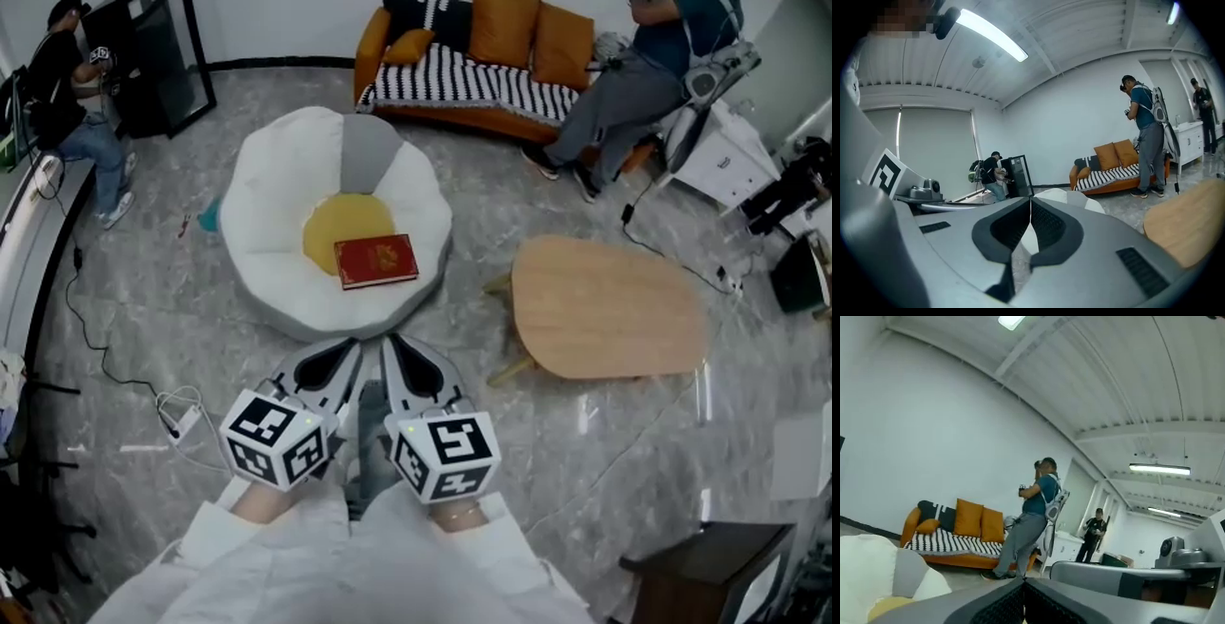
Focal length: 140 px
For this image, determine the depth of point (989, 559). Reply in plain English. In this image, the depth of point (989, 559) is roughly 4.5 feet.
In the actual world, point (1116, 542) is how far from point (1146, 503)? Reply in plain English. Point (1146, 503) lies at a distance from point (1116, 542) of about 6.3 feet.
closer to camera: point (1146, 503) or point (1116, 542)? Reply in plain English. Checking point (1146, 503) against point (1116, 542), the one with less depth is point (1146, 503).
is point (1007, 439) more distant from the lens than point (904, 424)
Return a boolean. True
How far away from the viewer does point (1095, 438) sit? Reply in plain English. The camera is separated from point (1095, 438) by 8.7 feet.
